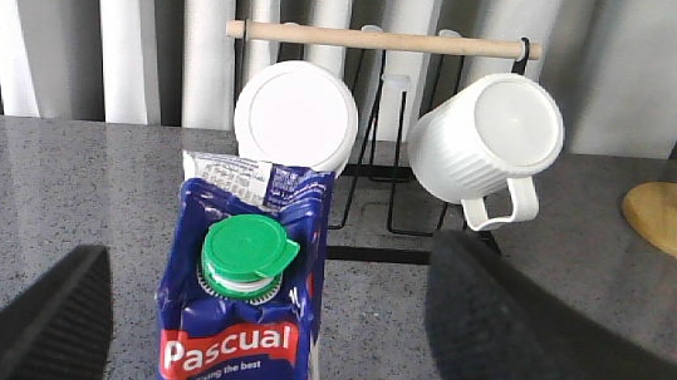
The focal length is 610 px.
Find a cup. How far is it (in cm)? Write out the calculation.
Position in the image: (482, 143)
Endpoints: (435, 195), (559, 113)
Span in pixels = √((559 − 435)² + (195 − 113)²) = 149 px
True span ≈ 11.0 cm
Depth = focal length × true span ÷ span in pixels = 610 × 11.0 ÷ 149 = 45.0 cm
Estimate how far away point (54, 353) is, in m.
0.08
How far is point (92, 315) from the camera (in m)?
0.10
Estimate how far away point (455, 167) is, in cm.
44.7
